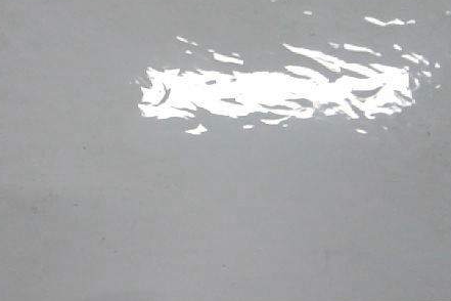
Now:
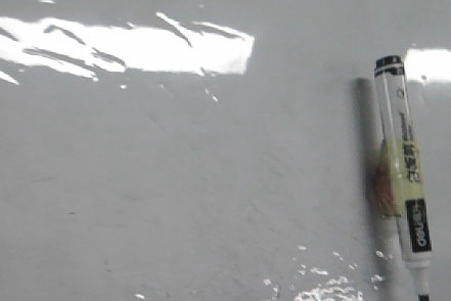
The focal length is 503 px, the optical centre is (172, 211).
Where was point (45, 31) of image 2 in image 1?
out of view
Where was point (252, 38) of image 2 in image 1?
out of view
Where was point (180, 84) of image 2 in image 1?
out of view
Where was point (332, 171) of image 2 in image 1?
out of view
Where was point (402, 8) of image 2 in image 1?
out of view
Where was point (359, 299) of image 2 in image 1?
out of view
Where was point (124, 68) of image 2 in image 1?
out of view
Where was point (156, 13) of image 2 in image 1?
out of view
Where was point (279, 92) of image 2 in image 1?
out of view
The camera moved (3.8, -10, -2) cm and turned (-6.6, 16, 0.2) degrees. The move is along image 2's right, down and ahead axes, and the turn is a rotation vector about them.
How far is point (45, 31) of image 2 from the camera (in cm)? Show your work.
In image 1: out of view, so can't triangulate
Depth ≈ 24.4 cm
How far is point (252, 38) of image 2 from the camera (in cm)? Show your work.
In image 1: out of view, so can't triangulate
Depth ≈ 28.0 cm
